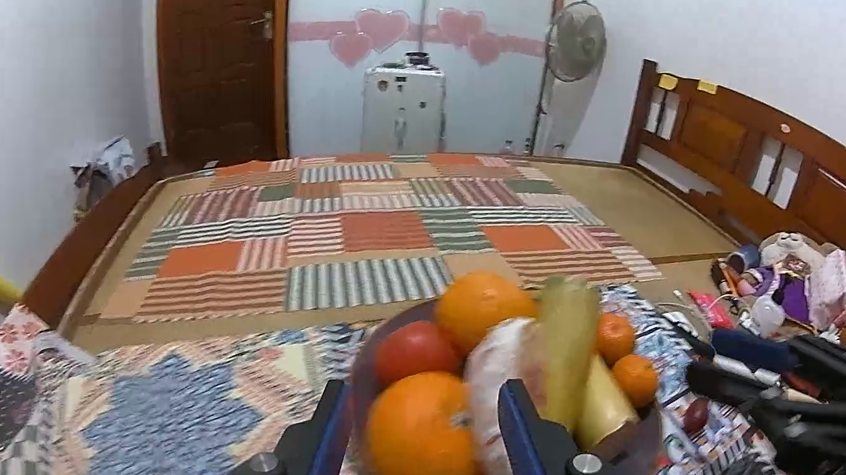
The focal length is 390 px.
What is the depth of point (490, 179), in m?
1.127
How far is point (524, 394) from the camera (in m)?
0.107
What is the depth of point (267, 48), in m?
1.949
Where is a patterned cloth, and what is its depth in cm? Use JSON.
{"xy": [337, 231], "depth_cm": 79.5}
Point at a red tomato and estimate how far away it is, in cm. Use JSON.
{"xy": [414, 350], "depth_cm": 20.5}
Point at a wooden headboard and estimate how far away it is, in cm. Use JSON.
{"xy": [728, 146], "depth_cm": 99.2}
